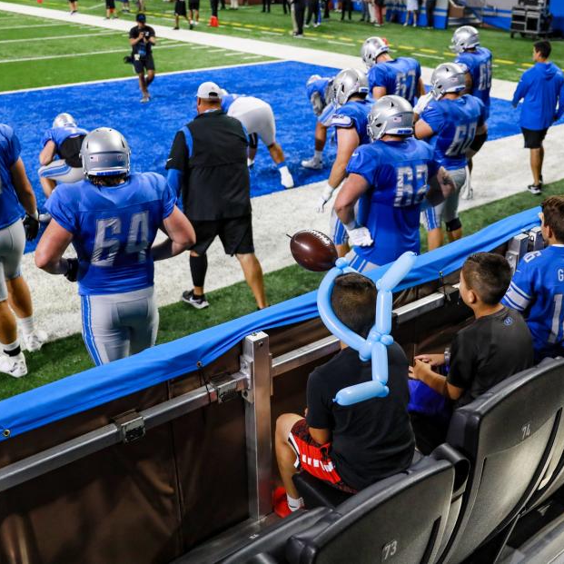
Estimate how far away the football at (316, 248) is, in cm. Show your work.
Edges: (290, 250), (337, 250)
True size ≈ 20.3 cm
Size in the image = 337 - 290 = 47 px
Focal length ≈ 680 px
Depth = focal length × true size / size in the image = 680 × 20.3 / 47 = 293.7 cm
